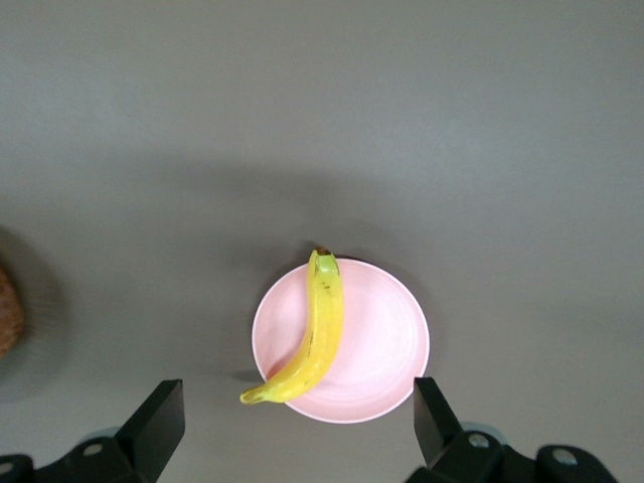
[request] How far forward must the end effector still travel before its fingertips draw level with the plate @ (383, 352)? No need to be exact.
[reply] 27 cm
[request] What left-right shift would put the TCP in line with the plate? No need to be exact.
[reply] right by 8 cm
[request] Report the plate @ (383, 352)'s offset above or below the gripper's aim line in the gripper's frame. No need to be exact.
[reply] down by 10 cm
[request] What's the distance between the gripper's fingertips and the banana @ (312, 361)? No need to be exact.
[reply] 26 cm
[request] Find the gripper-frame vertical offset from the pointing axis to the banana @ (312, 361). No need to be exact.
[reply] down by 9 cm
